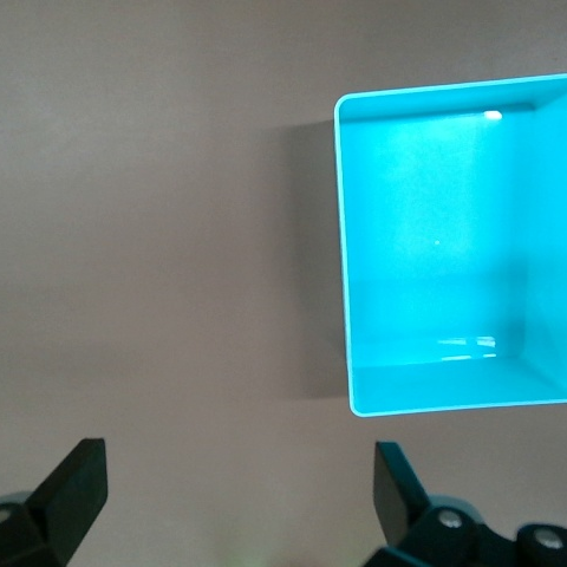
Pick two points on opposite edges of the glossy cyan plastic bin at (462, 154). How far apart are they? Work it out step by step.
Actual size: about 31.9 cm
Edges: (468, 84), (487, 406)
Size in pixels = sqrt((487 - 468)^2 + (406 - 84)^2) = 323 px
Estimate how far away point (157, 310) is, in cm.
56.5
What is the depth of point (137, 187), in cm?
53.1
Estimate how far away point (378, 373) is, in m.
0.56
